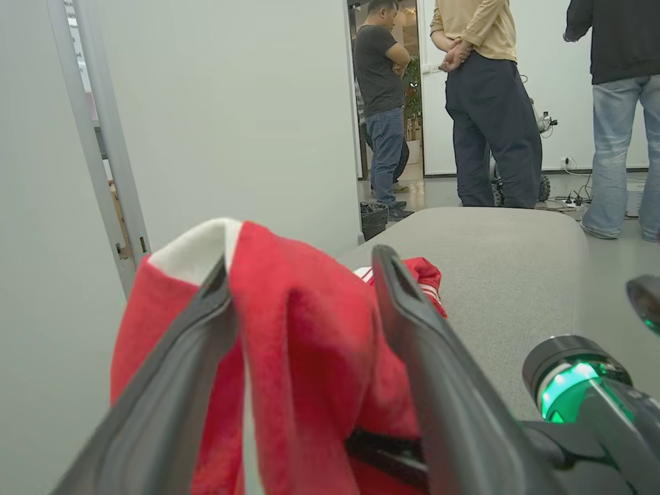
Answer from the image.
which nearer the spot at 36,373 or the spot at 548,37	The spot at 36,373.
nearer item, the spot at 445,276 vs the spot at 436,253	The spot at 445,276.
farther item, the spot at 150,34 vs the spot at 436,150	The spot at 436,150.
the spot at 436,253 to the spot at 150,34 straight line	80.9 cm.
